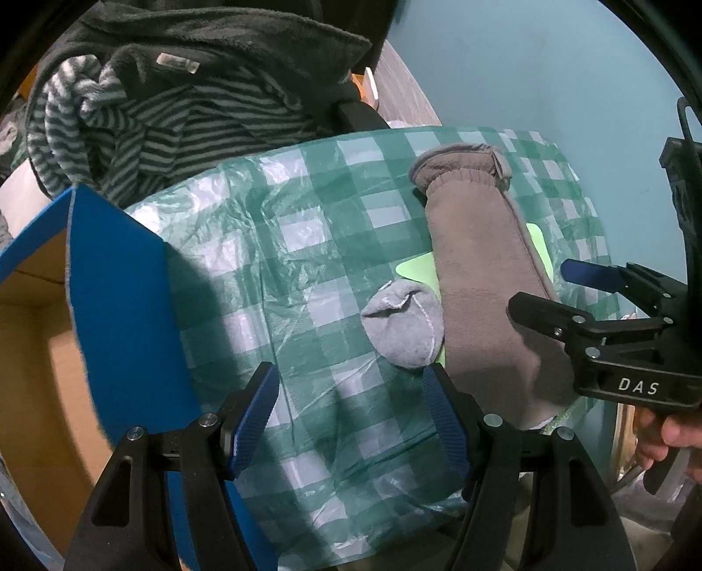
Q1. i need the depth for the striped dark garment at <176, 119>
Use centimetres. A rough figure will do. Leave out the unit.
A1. 26

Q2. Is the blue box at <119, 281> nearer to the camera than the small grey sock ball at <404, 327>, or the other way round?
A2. blue box

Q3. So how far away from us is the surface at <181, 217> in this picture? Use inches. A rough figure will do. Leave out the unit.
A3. 7

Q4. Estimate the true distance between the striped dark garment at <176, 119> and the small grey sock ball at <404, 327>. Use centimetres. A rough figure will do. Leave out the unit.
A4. 41

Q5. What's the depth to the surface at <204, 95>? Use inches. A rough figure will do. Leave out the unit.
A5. 10

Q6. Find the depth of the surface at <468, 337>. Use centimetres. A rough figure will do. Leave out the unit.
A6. 15

